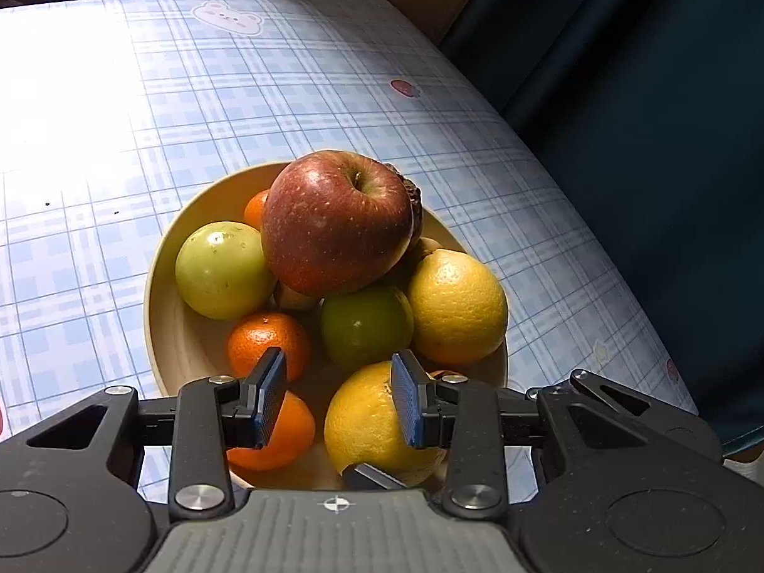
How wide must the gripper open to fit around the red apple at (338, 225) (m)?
Approx. 0.065 m.
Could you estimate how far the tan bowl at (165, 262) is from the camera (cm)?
Approx. 21.3 cm.
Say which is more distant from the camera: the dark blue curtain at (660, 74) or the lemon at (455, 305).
The dark blue curtain.
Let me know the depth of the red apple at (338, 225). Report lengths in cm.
Approx. 18.2 cm.
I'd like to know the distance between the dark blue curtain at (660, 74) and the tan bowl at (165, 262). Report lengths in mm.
Approx. 483 mm.
